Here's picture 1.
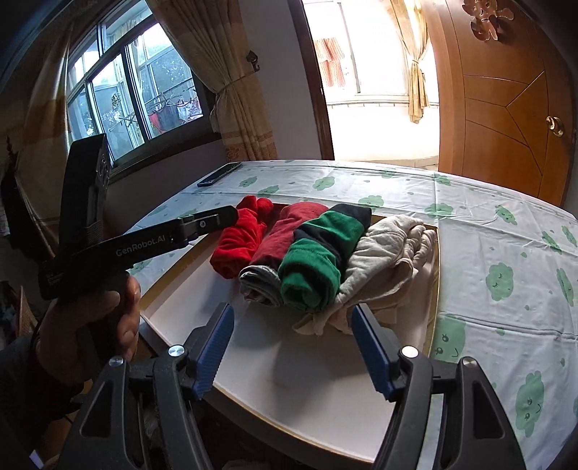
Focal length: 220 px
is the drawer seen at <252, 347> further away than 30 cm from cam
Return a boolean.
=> false
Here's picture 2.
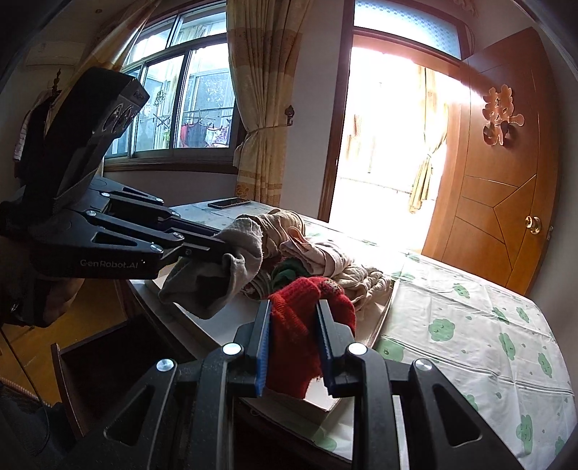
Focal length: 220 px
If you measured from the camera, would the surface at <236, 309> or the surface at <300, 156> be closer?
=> the surface at <236, 309>
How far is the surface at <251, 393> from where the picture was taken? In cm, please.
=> Looks like 6.4 cm.
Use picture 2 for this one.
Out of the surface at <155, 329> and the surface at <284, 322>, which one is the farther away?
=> The surface at <155, 329>, it's more distant.
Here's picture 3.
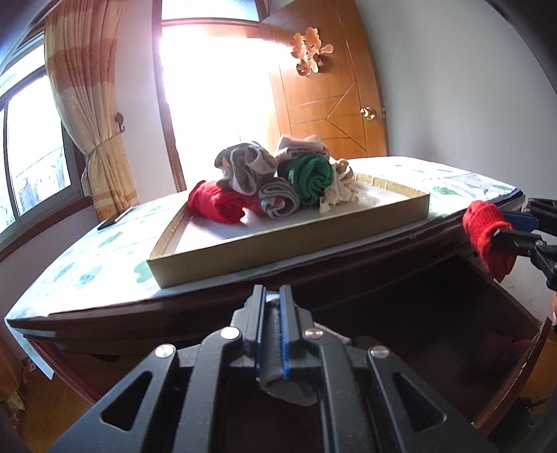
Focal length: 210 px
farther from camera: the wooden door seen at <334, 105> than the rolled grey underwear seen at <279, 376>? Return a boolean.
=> true
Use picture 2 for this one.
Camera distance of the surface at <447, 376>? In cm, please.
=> That's 17.7 cm.
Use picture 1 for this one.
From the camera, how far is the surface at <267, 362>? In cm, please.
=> The camera is 17.4 cm from the surface at <267, 362>.
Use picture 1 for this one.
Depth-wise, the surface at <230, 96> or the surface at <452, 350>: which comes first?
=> The surface at <452, 350>, by the look of it.
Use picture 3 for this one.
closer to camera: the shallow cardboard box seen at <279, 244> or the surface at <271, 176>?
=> The shallow cardboard box seen at <279, 244> is nearer.
